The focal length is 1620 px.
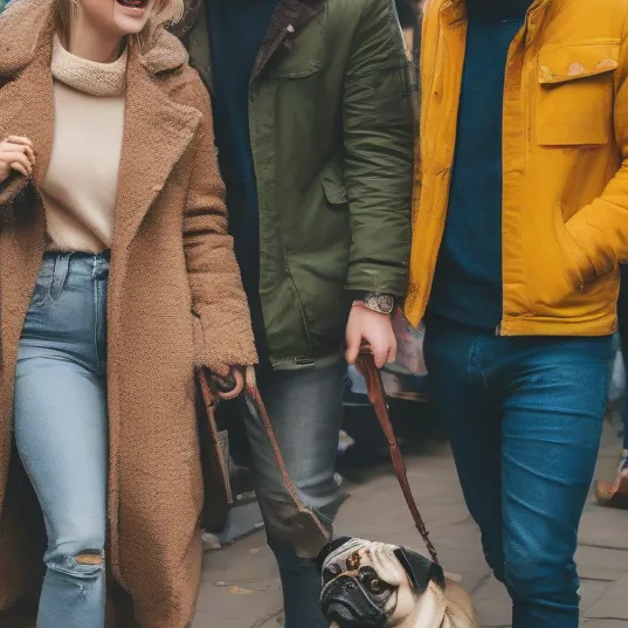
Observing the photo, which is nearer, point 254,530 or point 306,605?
point 306,605

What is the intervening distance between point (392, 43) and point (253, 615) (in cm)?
210

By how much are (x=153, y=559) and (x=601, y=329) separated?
1137 mm

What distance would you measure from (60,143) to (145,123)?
199 mm

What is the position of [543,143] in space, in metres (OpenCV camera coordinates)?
(0.48, -0.36, 3.39)

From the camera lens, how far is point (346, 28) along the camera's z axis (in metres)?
3.71

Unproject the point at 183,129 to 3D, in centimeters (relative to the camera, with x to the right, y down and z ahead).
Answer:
(-29, -41, 361)

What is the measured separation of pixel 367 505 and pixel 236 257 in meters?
2.82

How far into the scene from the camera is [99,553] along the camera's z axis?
3.58m

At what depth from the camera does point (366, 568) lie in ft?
11.0

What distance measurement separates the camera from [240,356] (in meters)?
3.67

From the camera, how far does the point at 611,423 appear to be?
804 cm

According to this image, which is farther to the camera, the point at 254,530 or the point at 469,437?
the point at 254,530

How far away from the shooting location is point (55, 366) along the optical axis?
143 inches

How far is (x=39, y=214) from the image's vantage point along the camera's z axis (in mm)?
3610

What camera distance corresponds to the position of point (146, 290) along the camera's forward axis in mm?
3676

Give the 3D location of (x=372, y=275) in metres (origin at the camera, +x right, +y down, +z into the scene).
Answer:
(0.13, -0.09, 3.65)

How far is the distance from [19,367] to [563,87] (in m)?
1.35

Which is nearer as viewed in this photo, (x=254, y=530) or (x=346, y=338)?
(x=346, y=338)

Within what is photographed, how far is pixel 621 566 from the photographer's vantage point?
18.3 feet

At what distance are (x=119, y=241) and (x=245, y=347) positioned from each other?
1.24 feet
